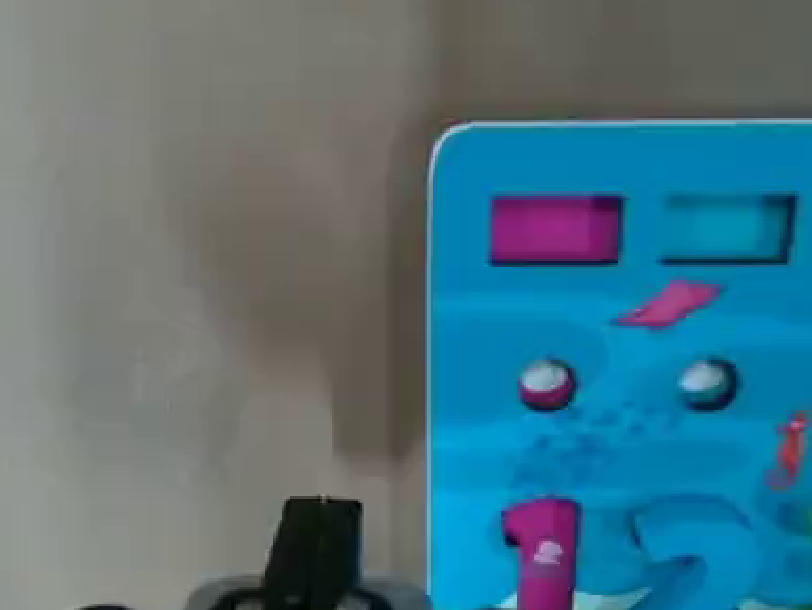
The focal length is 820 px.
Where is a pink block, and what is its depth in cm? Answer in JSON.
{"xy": [537, 230], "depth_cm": 15.9}
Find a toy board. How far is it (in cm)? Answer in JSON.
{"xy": [733, 352], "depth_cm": 16.5}
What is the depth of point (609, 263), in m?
0.160
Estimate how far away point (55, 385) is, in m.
0.177
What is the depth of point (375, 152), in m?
0.158
